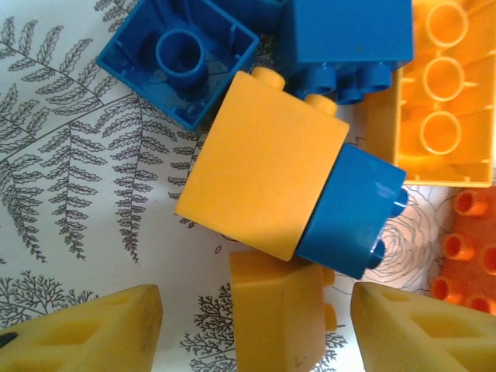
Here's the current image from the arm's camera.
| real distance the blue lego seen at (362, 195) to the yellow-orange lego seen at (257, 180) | 2.7 centimetres. |
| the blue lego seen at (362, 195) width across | 1.9 centimetres. |
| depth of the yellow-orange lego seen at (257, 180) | 7.4 centimetres. |
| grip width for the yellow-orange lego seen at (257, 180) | 3.1 centimetres. |
